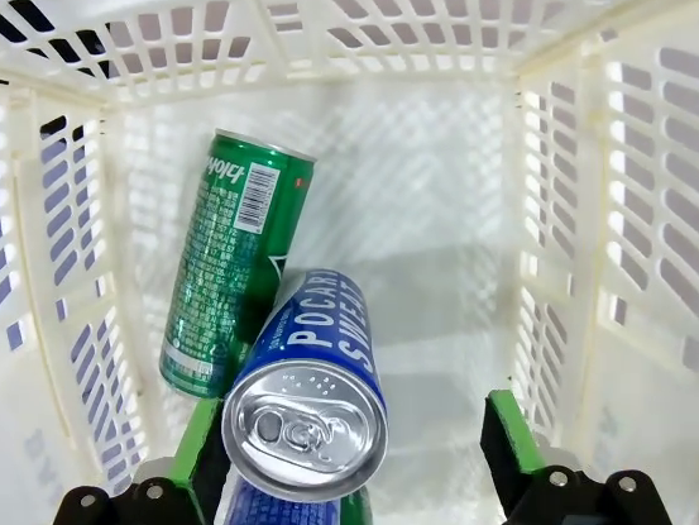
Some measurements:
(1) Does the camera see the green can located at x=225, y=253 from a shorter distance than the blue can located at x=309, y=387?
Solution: Nope.
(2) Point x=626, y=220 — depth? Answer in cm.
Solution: Around 14.3 centimeters.
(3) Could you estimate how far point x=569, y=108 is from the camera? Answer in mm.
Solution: Around 176 millimeters.
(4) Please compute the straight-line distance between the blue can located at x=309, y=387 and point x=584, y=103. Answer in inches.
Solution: It comes to 6.0 inches.
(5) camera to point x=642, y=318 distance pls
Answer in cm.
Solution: Approximately 13.4 centimeters.
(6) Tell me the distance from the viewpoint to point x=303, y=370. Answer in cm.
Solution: It's roughly 13.1 centimeters from the lens.
